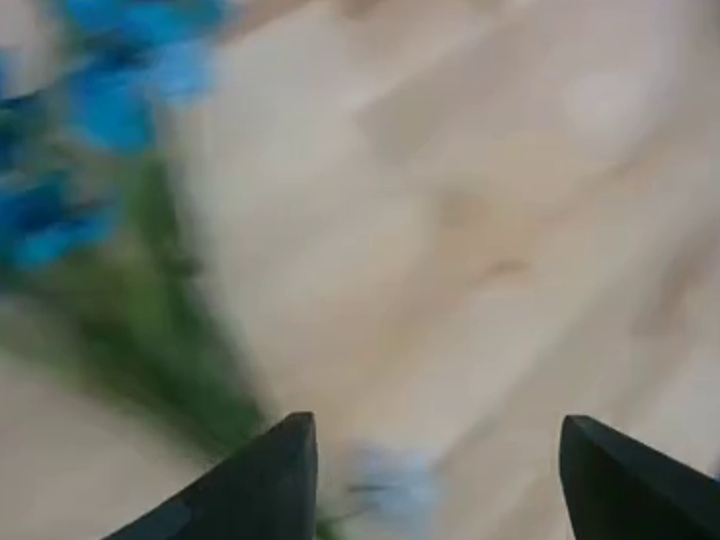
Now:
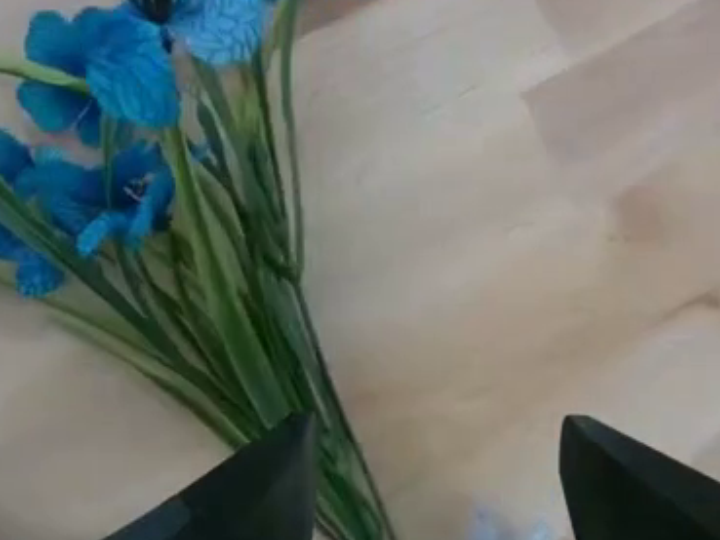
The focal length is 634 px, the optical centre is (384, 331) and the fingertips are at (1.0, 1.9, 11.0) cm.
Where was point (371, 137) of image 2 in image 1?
[239, 156]
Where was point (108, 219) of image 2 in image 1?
[35, 236]
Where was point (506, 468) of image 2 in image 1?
[381, 415]
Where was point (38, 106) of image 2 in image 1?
out of view
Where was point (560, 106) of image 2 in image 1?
[383, 123]
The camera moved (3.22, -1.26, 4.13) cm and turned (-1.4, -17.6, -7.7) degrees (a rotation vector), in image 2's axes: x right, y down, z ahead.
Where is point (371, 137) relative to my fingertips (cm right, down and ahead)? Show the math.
In image 1: (239, 156)
Lens distortion: small
Corrected for the turn = (239, 156) rotated by (1.4, 17.6, 7.7) degrees = (461, 138)
Shift in x = 461 - 371 = 90 px
Pixels from centre = 461 - 384 = 77 px
Depth = (focal length * move right - pixels from centre * move ahead) / shift = (634 * 3.22 - 77 * 4.13) / 90 = (2041.48 - 318.01) / 90 = 1723.47 / 90 = 19.1 cm
Right of the camera = (x - centre x) * depth / focal length = (371 - 384) * 19.1 / 634 = -0.4 cm
Down from the camera = (y - centre y) * depth / focal length = (137 - 331) * 19.1 / 634 = -5.8 cm
From the fingertips = (right, down, depth) - fingertips = (-0.4, -5.8, 19.1) - (1.0, 1.9, 11.0) = (-1.4, -7.7, 8.1) cm
Between the fingers? no
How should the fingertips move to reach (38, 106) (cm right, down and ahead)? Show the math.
In image 1: out of view, so can't triangulate
Depth ≈ 17.2 cm
Right of the camera = (x - centre x) * depth / focal length = (38 - 384) * 17.2 / 634 = -9.4 cm
Down from the camera = (y - centre y) * depth / focal length = (106 - 331) * 17.2 / 634 = -6.1 cm
From the fingertips = (right, down, depth) - fingertips = (-9.4, -6.1, 17.2) - (1.0, 1.9, 11.0) = (-10.4, -8.0, 6.2) cm
Between the fingers? no
